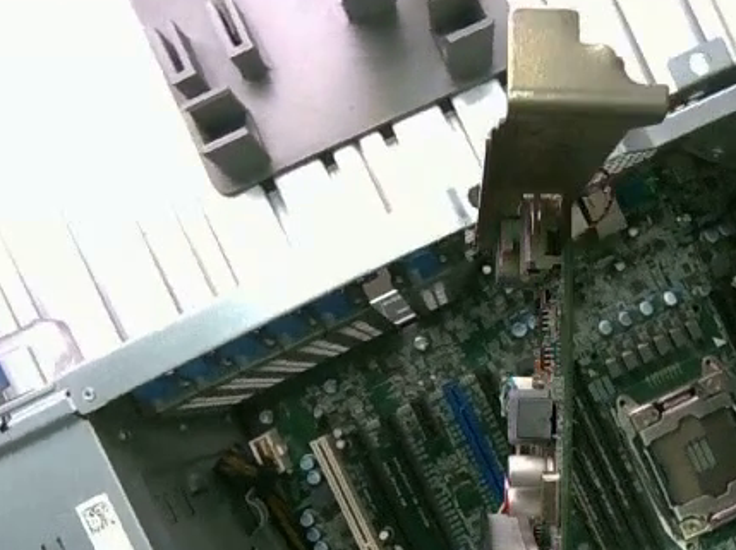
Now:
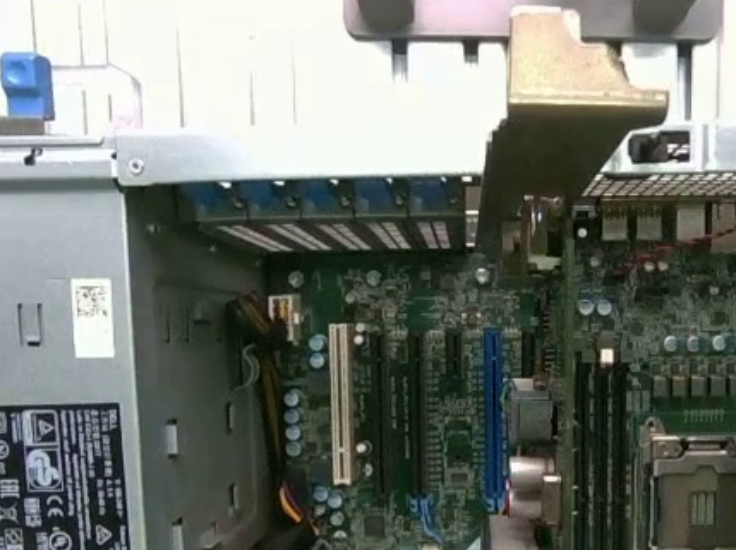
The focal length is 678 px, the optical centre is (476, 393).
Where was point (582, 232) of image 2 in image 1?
[486, 269]
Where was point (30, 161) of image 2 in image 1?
[4, 428]
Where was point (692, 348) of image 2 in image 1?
[626, 323]
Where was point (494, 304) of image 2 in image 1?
[442, 361]
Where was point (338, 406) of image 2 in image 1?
[349, 508]
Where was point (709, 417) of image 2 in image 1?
[669, 374]
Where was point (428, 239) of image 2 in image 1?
[358, 336]
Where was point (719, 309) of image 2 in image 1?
[634, 279]
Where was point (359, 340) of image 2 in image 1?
[341, 444]
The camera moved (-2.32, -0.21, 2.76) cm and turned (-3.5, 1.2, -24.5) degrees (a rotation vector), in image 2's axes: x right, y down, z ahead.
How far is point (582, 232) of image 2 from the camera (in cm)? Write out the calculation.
Match in image 1: (486, 269)
Lens distortion: small
With the camera's turn undone = (486, 269) rotated by (3.5, -1.2, 24.5) degrees = (532, 240)
Parallax in x = 532 - 582 = -50 px
Pixels from centre = 532 - 476 = 56 px
Depth = (focal length × move right - pixels from centre × move ahead) / parallax = (678 × (-2.32) - 56 × 2.76) / (-50) = (-1572.96 - 154.56) / (-50) = -1727.52 / (-50) = 34.6 cm
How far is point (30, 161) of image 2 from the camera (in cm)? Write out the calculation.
Match in image 1: (4, 428)
Lens distortion: too large to triangulate
Depth by eye ≈ 21.5 cm
